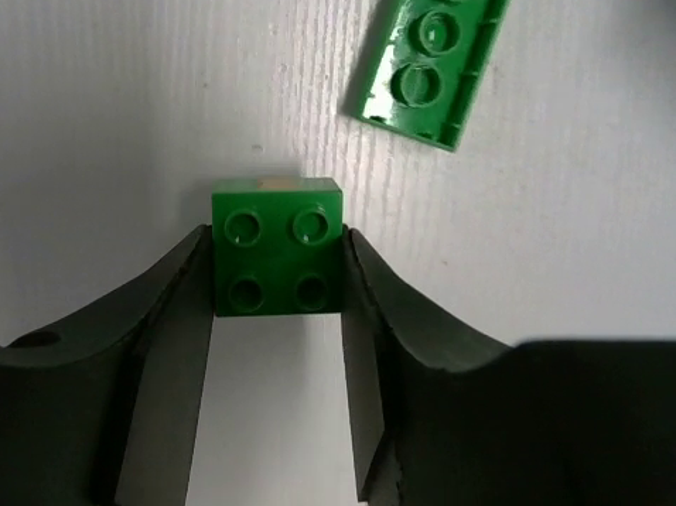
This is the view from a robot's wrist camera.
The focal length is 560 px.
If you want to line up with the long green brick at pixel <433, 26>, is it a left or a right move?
Relative to my fingers, the long green brick at pixel <433, 26> is on my right.
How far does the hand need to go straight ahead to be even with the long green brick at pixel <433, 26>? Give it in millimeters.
The axial distance from the jaws to the long green brick at pixel <433, 26> is 58 millimeters.
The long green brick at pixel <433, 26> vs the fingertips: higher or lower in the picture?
In the picture, the long green brick at pixel <433, 26> appears higher than the fingertips.
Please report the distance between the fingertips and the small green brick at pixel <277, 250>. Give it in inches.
From the fingertips, the distance to the small green brick at pixel <277, 250> comes to 0.6 inches.
